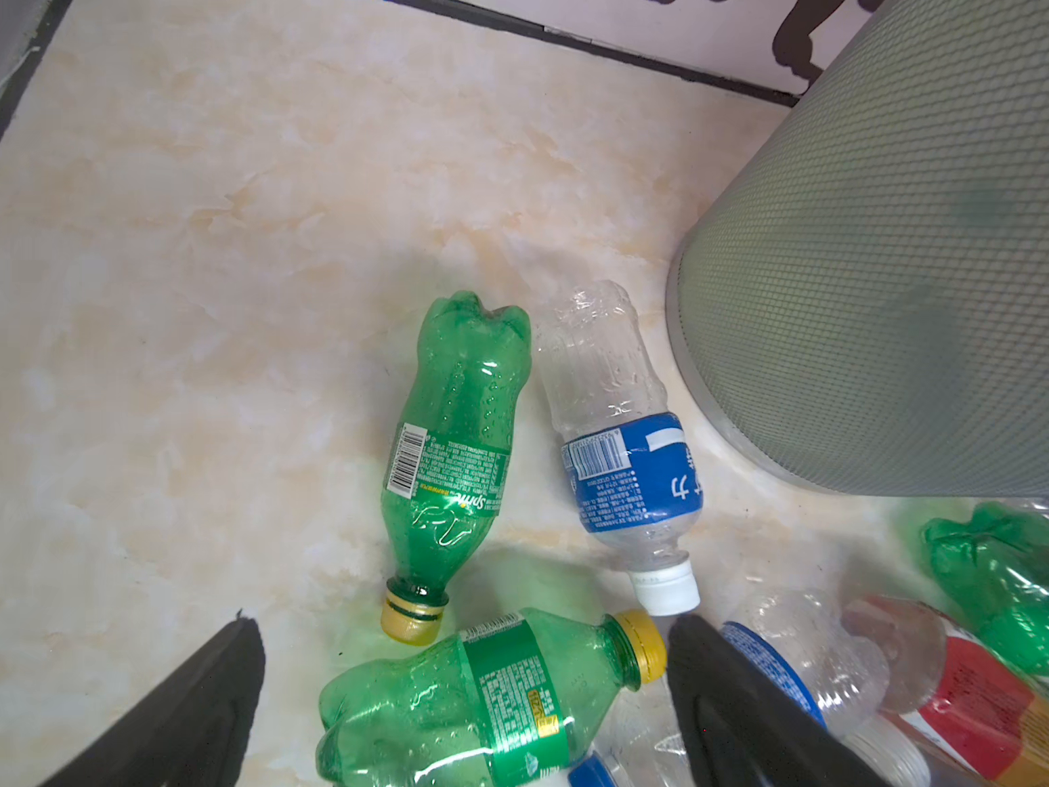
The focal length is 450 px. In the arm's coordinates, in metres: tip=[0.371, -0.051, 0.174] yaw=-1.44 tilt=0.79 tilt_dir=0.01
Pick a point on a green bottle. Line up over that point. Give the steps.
Green bottle: pixel (471, 710)
Where the gripper would land: (424, 591)
Gap right in the picture ≈ 0.018 m
Gap up in the picture ≈ -0.041 m
Picture right, in the arm's axes = (cos(yaw), sin(yaw)) = (cos(-1.44), sin(-1.44)) = (0.130, -0.991)
Picture up, in the arm's axes = (-sin(yaw), cos(yaw)) = (0.991, 0.130)
Move = gap right * picture right + gap up * picture up = 0.018 * (0.130, -0.991) + (-0.041) * (0.991, 0.130) = (-0.038, -0.023) m
New position = tip + move = (0.371, -0.051) + (-0.038, -0.023) = (0.333, -0.074) m
Distance to move = sqrt((-0.038)^2 + (-0.023)^2) = 0.044 m
Lined up to begin with (within 0.02 m)? 0.044 >= 0.02, so no
